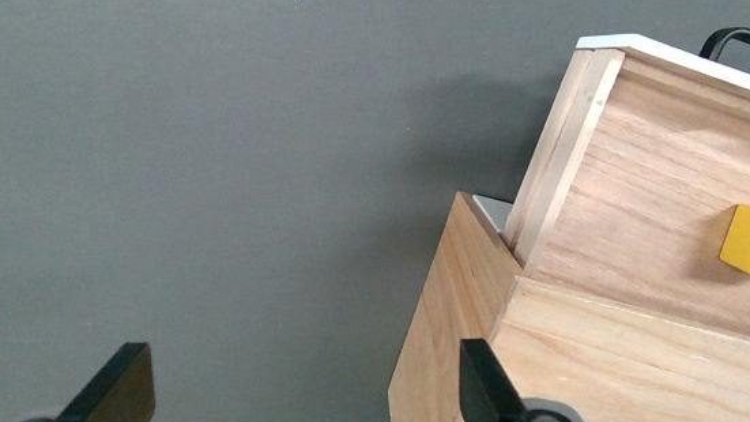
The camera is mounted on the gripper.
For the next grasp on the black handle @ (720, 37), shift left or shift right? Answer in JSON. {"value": "right"}
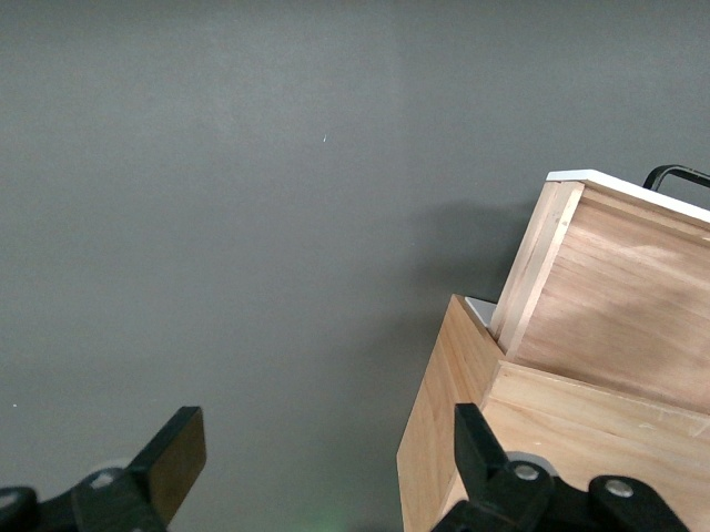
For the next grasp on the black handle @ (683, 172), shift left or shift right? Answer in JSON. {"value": "right"}
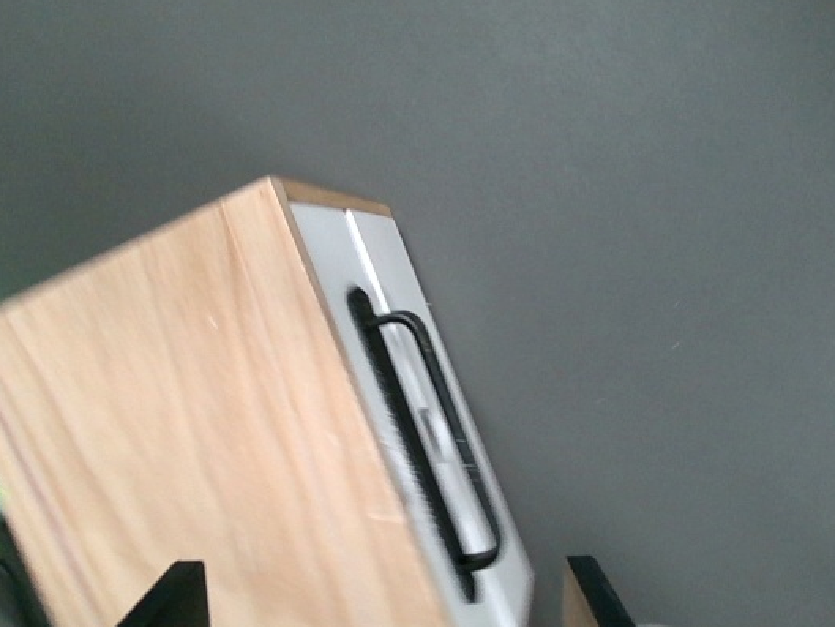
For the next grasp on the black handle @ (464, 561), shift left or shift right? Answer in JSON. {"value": "right"}
